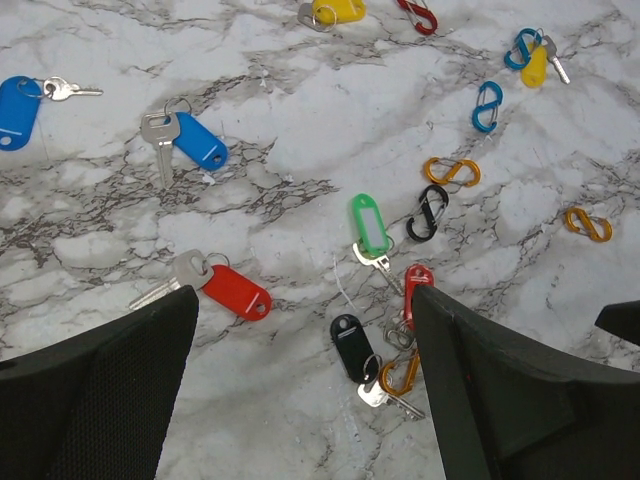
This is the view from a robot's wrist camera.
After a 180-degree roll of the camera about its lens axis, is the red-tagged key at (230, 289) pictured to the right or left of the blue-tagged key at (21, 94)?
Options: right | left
left
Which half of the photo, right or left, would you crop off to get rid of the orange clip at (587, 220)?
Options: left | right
right
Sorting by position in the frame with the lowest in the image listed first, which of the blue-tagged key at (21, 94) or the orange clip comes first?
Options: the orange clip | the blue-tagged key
the orange clip
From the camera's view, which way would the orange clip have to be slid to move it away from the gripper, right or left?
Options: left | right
right
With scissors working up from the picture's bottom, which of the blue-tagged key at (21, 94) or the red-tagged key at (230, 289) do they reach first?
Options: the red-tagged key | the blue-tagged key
the red-tagged key
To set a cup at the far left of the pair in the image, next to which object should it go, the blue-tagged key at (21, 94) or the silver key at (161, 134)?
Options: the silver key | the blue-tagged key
the blue-tagged key
